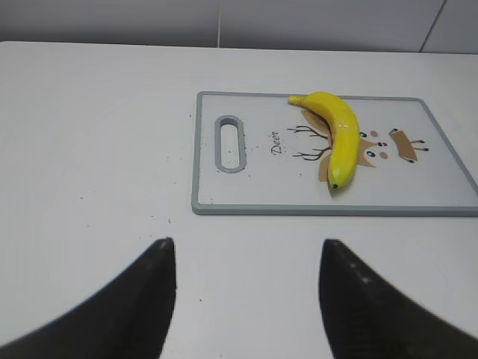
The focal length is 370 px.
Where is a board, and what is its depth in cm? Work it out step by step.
Position in the image: (448, 186)
Edges: (194, 153), (457, 154)
Size in pixels = sqrt((457 - 194)**2 + (154 - 153)**2) = 263 px
True size ~ 36.0 cm
Distance from the camera = focal length * true size / size in pixels = 370 * 36.0 / 263 = 50.6 cm
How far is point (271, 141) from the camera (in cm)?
49.9
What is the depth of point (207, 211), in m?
0.418
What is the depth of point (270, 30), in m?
0.659
